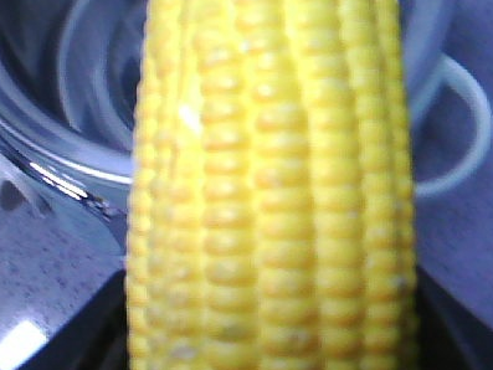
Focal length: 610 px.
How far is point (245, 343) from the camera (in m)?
0.081
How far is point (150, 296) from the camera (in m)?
0.087
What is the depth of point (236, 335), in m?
0.081
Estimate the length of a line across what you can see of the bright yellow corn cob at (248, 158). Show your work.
Real size ≈ 4.2 cm
Opposite edges: (136, 161), (408, 155)
Size in pixels = √((408 − 136)² + (161 − 155)²) = 272 px
